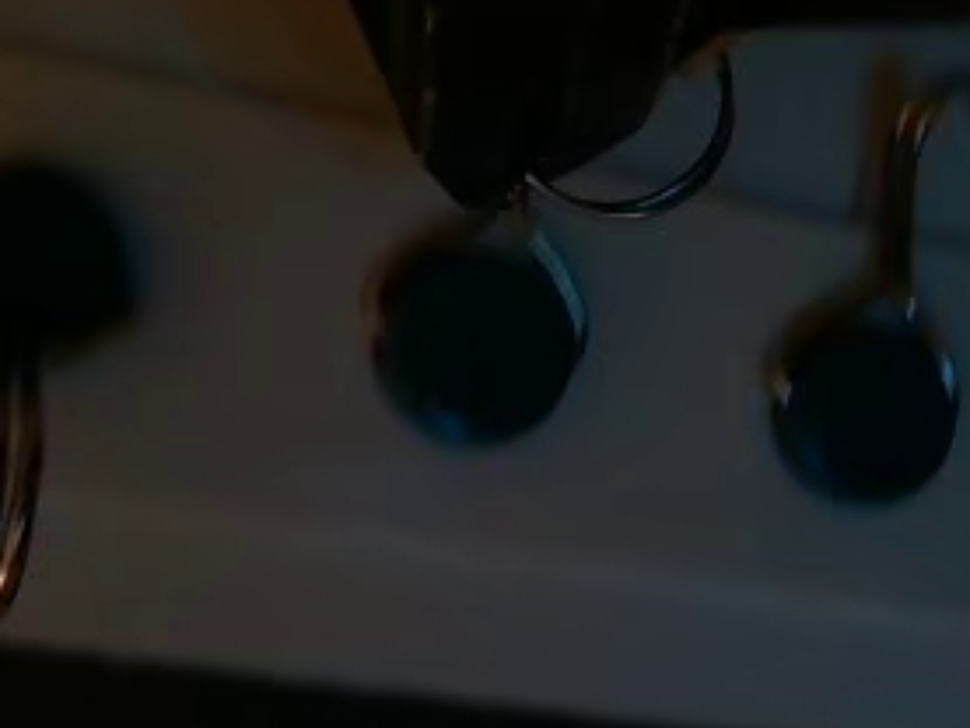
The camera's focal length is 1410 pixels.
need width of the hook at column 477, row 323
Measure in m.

0.023 metres

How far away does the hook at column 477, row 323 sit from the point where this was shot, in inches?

5.7 inches

